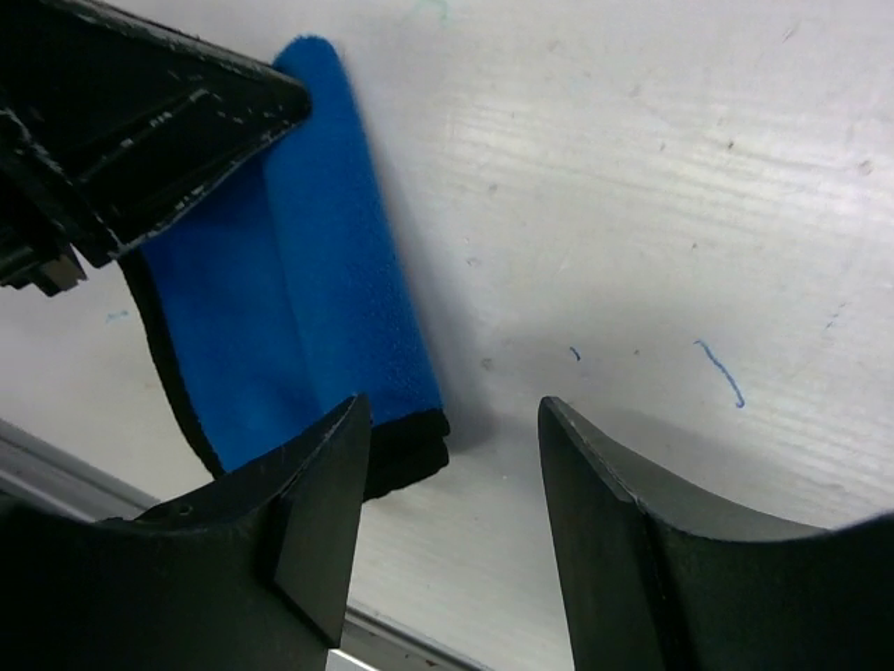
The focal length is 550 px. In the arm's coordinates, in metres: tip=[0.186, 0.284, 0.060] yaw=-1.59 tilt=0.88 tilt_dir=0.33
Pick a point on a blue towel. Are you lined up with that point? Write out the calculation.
Blue towel: at (274, 306)
Spot straight below the gripper: (505, 387)
Gap right in the image ≈ -0.083 m
Gap up in the image ≈ 0.028 m
Image right, in the arm's axes = (cos(yaw), sin(yaw)) = (cos(-1.59), sin(-1.59)) = (-0.019, -1.000)
Image up, in the arm's axes = (-sin(yaw), cos(yaw)) = (1.000, -0.019)
Move = gap right × image right + gap up × image up = -0.083 × (-0.019, -1.000) + 0.028 × (1.000, -0.019) = (0.030, 0.082) m
New position = tip + move = (0.186, 0.284) + (0.030, 0.082) = (0.216, 0.366) m
Distance to move = √(0.030² + 0.082²) = 0.087 m
Lined up (within 0.02 m)? 0.087 ≥ 0.02, so no
